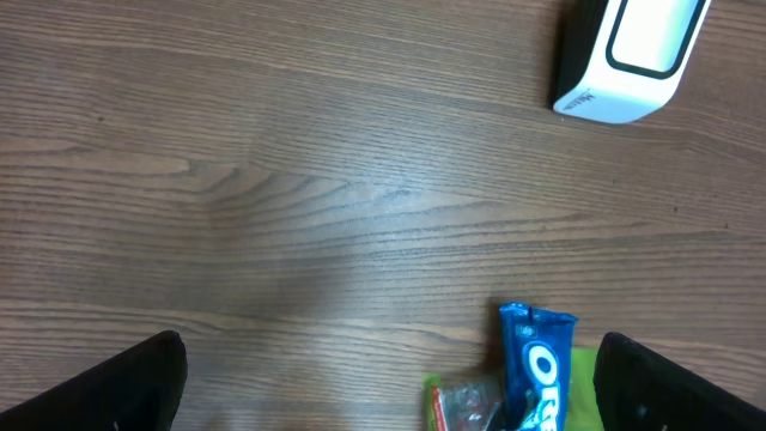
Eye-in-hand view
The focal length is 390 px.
Question: Which way should I jog the tool to line it up with the blue wrapper seen at (539,329), left or right?
Answer: Going by the photo, right.

Question: At what distance from the camera does the blue wrapper seen at (539,329) appear? (in m)
Answer: About 0.334 m from the camera.

